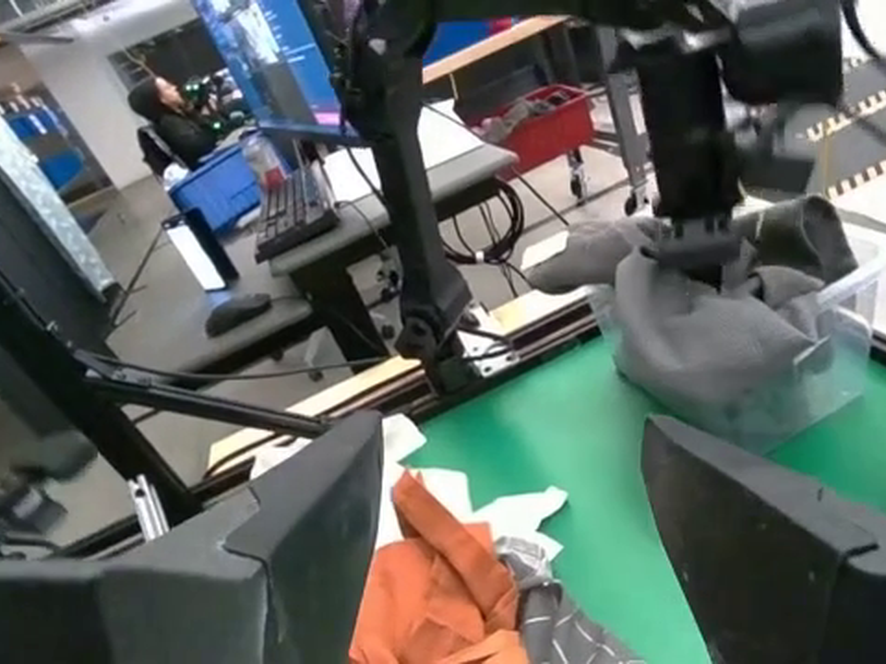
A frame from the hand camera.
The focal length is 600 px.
Should the TCP slide left or right to align with the dark grey towel at column 711, row 332?
right
How far is the dark grey towel at column 711, row 332 beyond where the jaws currently end, along the gripper axis?
33.5 centimeters
